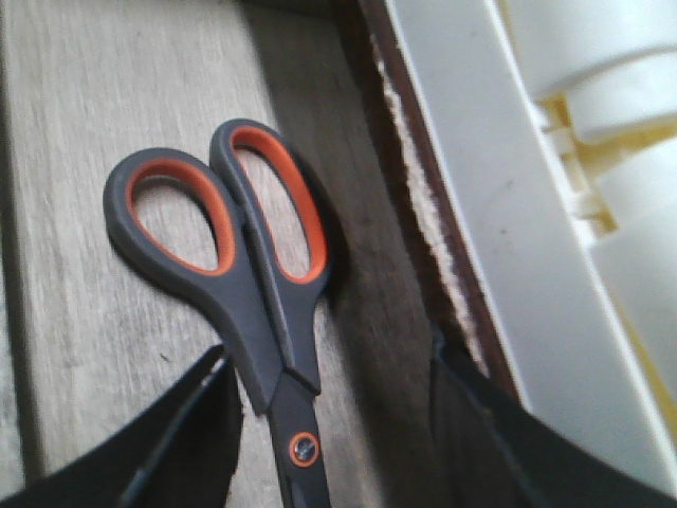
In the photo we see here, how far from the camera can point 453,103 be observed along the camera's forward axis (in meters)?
0.129

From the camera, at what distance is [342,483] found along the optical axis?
175 millimetres

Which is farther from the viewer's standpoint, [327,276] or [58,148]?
[327,276]

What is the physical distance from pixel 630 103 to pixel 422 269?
57 millimetres

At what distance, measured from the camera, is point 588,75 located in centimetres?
10.3

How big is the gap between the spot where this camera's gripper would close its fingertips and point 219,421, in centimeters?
2.9

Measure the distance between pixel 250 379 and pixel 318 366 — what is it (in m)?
0.031

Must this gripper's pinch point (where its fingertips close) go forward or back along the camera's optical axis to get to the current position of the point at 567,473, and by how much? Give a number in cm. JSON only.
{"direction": "back", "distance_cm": 4.9}

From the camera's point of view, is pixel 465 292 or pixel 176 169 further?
pixel 176 169

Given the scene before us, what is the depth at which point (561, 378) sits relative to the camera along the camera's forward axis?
11.1 centimetres

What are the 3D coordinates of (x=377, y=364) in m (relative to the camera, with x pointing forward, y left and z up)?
(0.203, -0.013, -0.048)

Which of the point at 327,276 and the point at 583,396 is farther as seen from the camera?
the point at 327,276

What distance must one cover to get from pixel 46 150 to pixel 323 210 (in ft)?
0.321

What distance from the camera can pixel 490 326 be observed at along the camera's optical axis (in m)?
0.123

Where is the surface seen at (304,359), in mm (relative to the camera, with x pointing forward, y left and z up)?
(171, 13, -38)

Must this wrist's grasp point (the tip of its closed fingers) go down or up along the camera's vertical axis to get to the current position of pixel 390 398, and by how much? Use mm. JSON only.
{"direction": "down", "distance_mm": 28}

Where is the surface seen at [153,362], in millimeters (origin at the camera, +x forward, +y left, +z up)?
(154, 56, -35)

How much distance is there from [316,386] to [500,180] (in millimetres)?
92

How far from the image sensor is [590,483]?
6.6 cm

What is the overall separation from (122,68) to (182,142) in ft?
0.110

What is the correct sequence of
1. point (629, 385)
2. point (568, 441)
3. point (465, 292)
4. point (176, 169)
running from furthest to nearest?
point (176, 169)
point (465, 292)
point (629, 385)
point (568, 441)

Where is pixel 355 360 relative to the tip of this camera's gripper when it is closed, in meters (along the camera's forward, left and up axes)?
(0.080, -0.004, -0.013)

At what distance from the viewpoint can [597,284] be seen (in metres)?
0.104

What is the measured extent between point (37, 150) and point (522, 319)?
0.486 ft

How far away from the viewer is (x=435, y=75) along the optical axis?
133mm

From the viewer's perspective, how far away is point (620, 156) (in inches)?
4.11

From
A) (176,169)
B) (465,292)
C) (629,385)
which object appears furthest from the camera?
(176,169)
